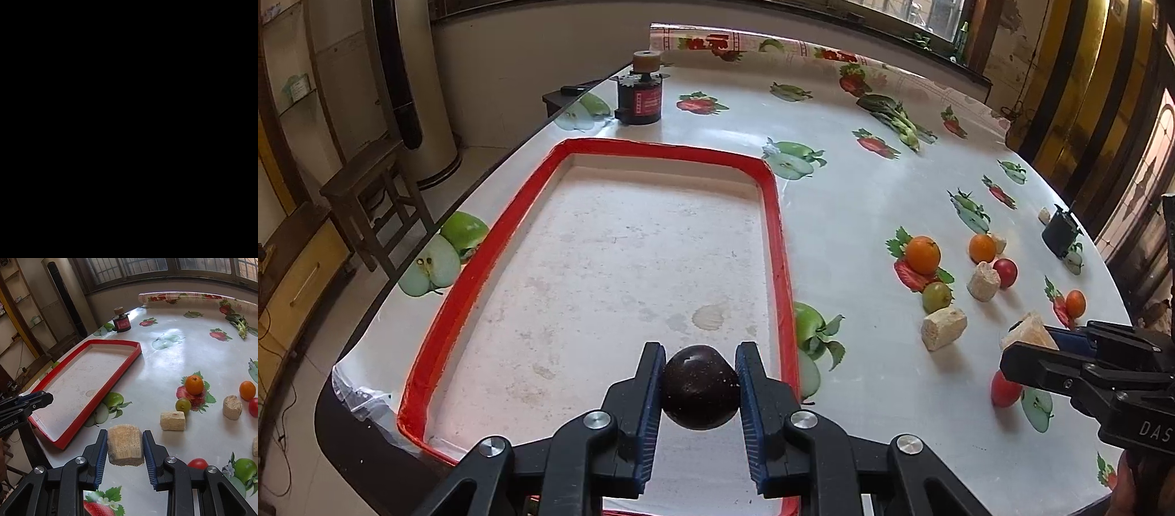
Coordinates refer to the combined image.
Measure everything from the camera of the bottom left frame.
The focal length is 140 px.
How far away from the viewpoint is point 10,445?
1.21m

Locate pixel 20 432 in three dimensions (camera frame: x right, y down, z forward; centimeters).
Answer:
(-28.5, 11.4, 27.1)

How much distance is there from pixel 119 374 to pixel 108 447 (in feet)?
0.66

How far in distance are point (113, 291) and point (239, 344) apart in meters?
1.78

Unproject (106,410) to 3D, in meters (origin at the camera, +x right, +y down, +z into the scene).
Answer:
(-0.043, 0.045, 0.259)

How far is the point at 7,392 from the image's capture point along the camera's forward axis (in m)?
1.40

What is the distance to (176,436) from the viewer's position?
0.19 m

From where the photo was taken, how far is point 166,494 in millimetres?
137

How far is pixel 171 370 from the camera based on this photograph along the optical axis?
28.9 centimetres

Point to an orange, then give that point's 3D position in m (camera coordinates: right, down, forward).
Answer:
(194, 385), at (0.111, -0.005, 0.217)

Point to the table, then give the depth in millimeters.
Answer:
(166, 359), 317 millimeters

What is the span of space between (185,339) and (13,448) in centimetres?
202.1

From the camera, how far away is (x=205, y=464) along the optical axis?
0.13m

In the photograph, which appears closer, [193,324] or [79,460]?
[79,460]

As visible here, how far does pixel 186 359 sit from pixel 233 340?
195mm

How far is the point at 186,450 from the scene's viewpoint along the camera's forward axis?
17.3 cm

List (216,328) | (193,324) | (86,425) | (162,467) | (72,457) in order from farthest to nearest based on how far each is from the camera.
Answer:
(193,324) → (216,328) → (86,425) → (72,457) → (162,467)

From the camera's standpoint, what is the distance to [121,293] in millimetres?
1511

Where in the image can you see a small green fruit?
(183, 404)

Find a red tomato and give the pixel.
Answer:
(257, 407)

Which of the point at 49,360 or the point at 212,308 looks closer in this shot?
the point at 212,308
